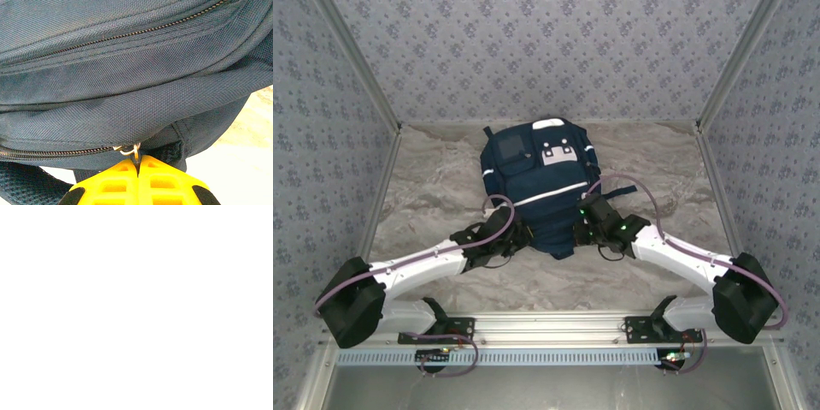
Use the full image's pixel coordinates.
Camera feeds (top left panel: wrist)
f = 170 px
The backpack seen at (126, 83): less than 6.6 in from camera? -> yes
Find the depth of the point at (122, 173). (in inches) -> 2.9 in
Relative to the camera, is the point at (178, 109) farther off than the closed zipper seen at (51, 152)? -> no
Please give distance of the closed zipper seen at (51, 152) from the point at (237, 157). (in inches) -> 6.2 in
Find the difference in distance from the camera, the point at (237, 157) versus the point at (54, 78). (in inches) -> 2.8 in
